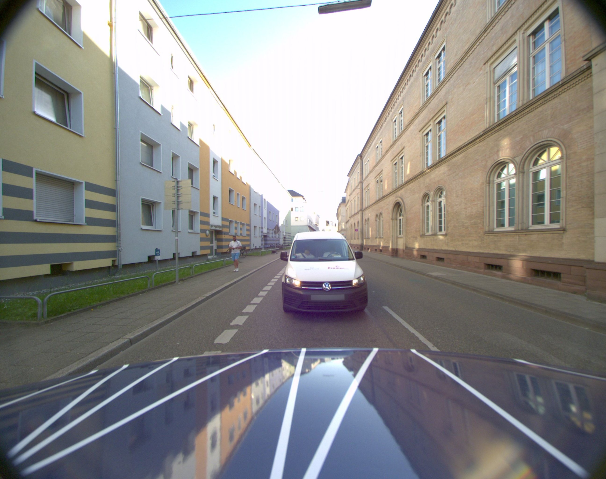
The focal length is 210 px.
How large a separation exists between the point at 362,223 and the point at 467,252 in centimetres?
2157

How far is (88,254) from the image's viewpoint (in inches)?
270

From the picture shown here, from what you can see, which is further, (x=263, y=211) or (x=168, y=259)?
(x=263, y=211)

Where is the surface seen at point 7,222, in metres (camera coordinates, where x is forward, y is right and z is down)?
(4.97, -6.94, -0.44)

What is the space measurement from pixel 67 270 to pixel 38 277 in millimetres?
774

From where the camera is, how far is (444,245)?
38.1ft

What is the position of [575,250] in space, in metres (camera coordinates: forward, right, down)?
(5.75, 7.33, 0.24)

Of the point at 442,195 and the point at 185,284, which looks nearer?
the point at 185,284

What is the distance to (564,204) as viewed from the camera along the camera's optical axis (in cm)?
600

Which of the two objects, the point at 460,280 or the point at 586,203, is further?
the point at 460,280

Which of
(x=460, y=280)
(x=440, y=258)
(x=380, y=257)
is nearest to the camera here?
(x=460, y=280)

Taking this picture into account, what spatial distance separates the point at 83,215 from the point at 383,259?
57.4ft

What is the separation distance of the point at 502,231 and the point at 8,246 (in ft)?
49.1

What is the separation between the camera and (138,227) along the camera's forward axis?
884cm

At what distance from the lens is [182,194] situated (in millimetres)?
7026

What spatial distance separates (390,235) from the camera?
20.0 meters

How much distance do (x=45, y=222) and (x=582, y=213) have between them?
14567 mm

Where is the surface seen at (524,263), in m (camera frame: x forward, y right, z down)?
(7.05, 7.29, 0.72)

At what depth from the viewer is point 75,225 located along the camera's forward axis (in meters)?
6.61

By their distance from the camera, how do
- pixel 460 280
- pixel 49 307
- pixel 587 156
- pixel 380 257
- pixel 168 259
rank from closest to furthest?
pixel 49 307
pixel 587 156
pixel 460 280
pixel 168 259
pixel 380 257

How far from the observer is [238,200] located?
20.8 metres

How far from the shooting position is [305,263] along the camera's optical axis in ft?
19.5

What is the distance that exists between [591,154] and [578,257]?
104 inches
